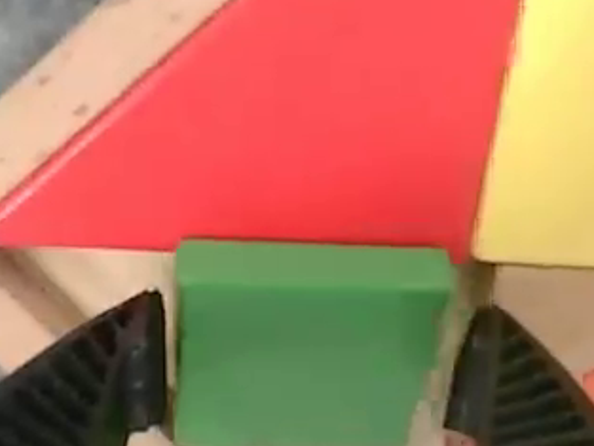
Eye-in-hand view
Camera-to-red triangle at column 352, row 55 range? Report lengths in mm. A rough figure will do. Around 108 mm.
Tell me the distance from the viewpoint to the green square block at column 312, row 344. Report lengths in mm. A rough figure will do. 120 mm or so.
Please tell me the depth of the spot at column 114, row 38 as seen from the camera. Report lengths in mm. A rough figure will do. It's roughly 106 mm from the lens.
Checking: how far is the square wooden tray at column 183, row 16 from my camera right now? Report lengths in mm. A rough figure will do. It's about 105 mm away.
